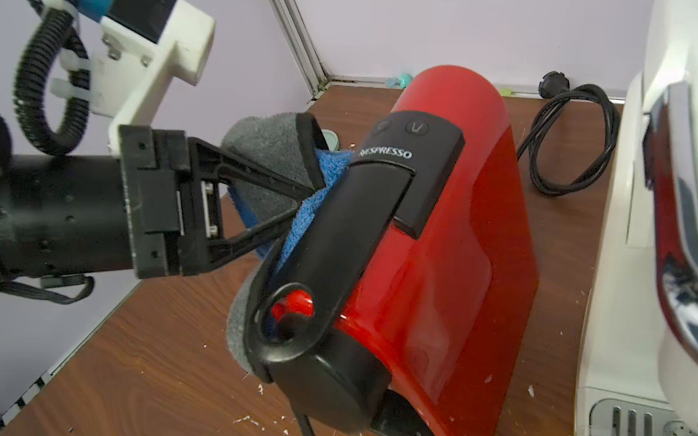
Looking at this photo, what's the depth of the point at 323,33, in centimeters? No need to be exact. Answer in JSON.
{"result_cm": 78}
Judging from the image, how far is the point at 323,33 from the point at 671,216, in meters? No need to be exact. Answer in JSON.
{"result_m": 0.75}
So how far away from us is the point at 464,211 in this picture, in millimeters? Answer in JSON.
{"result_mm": 219}
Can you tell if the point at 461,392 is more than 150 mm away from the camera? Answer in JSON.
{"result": true}
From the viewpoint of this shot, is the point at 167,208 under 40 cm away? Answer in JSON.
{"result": true}
